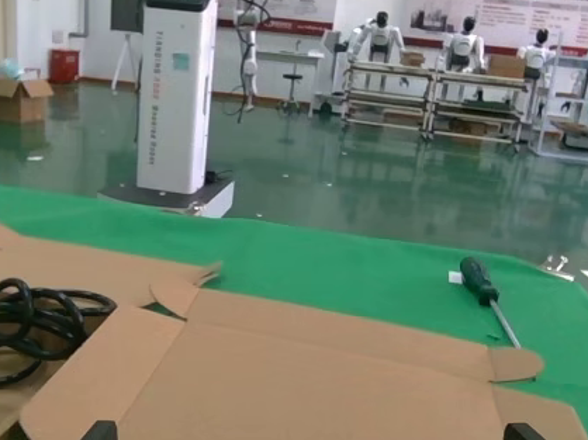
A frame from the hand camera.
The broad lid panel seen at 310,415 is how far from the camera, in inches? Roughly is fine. 14 inches
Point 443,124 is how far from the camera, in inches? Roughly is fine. 246 inches
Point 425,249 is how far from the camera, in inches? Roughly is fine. 31 inches
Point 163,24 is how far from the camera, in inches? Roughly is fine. 95 inches
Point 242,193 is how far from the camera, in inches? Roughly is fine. 147 inches
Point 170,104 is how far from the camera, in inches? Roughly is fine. 98 inches
